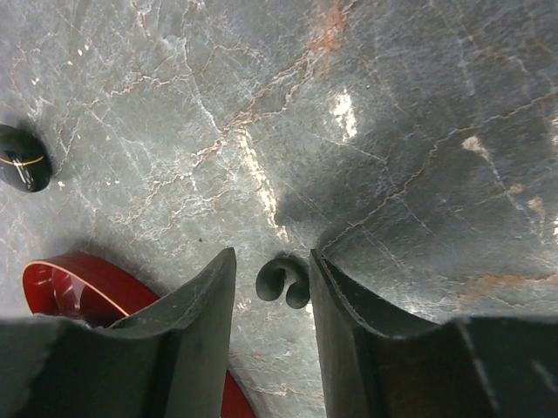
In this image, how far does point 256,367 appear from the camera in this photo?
0.224 meters

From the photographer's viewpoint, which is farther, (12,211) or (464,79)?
(12,211)

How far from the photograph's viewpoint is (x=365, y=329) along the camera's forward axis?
66 millimetres

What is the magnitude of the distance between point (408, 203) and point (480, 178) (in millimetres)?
24

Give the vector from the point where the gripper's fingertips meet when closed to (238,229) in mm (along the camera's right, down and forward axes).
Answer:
(-18, -11, 22)

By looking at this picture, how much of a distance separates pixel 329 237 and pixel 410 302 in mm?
42

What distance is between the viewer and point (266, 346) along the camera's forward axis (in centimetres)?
20.6

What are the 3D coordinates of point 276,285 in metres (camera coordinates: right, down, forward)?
(0.000, 0.035, 0.159)

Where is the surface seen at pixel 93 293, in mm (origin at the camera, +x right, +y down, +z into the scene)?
(-171, 77, 315)

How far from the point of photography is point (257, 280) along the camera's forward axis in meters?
0.162

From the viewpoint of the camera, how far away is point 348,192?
0.129 metres

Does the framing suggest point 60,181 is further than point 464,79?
Yes

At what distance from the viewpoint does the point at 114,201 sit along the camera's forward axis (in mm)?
222

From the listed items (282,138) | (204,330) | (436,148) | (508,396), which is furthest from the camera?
(282,138)

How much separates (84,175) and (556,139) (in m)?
0.246

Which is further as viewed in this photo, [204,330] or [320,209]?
[320,209]

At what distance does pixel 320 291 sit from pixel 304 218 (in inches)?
1.63

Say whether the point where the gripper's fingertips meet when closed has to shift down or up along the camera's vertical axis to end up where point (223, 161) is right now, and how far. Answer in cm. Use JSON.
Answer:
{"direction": "up", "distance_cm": 4.3}

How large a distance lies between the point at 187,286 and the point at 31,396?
0.236ft

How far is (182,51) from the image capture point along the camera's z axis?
0.456 ft

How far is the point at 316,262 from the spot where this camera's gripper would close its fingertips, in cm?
2.9

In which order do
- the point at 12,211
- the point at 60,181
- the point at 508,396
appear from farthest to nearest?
the point at 12,211, the point at 60,181, the point at 508,396

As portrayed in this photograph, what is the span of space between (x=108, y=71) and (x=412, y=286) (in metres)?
0.172

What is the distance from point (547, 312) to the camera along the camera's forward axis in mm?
110

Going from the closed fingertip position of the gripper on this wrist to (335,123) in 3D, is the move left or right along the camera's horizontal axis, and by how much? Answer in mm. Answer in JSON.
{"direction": "right", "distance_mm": 22}

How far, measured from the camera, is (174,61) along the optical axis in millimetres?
143

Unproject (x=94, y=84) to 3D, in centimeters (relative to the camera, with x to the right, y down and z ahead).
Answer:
(-9.6, -6.6, 17.8)
